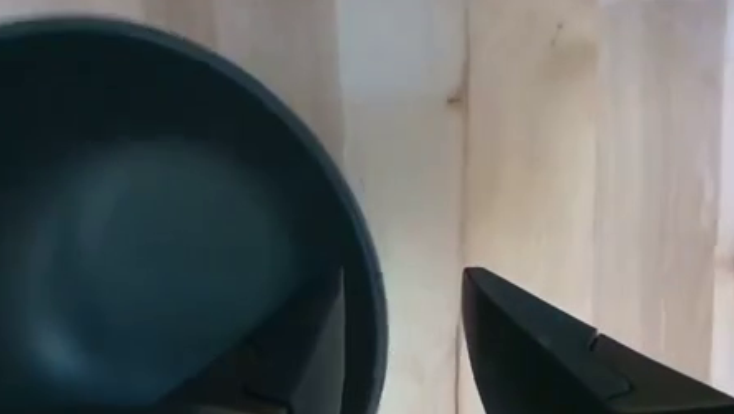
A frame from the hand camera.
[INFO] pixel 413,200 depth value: 19.8 centimeters
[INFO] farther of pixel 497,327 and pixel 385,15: pixel 385,15
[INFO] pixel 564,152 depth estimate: 19.2 centimeters
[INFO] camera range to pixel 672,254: 19.5 centimeters
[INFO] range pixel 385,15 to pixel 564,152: 8.0 centimeters
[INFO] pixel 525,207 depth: 19.6 centimeters
